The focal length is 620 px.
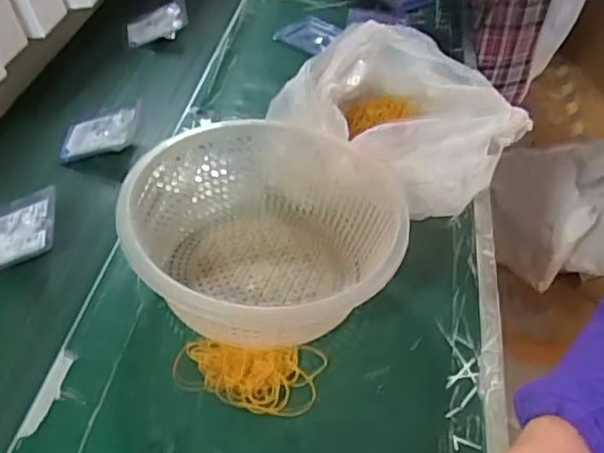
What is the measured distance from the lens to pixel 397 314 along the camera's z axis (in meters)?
0.652

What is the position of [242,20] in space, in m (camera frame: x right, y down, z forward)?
(-0.104, -0.361, 1.092)

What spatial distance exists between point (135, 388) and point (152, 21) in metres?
0.679

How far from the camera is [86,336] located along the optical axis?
0.613 meters

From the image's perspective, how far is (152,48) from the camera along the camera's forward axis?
3.339 feet

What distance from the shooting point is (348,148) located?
70.3cm

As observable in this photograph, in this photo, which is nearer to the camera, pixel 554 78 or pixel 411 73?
pixel 411 73

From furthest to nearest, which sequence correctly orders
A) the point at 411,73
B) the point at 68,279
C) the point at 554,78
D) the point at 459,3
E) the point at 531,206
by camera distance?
the point at 554,78 → the point at 531,206 → the point at 459,3 → the point at 411,73 → the point at 68,279

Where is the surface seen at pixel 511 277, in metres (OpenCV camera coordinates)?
(0.555, 0.135, 1.654)

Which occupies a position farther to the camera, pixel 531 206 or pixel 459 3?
pixel 531 206

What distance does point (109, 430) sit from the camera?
21.39 inches

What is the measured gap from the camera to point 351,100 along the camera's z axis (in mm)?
867

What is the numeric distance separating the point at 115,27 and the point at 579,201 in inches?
42.43

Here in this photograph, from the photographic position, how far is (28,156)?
94.1cm

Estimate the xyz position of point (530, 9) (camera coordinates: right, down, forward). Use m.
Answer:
(0.374, -0.354, 1.018)

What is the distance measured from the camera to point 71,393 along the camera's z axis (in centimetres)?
56.5

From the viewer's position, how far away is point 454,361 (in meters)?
0.620

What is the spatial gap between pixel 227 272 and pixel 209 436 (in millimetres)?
191

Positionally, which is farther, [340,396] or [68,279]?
[68,279]

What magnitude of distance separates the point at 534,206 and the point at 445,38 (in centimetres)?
55.3

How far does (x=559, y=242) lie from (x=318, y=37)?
780mm

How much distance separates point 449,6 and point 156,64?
0.532 metres

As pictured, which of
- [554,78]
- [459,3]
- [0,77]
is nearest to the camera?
[0,77]
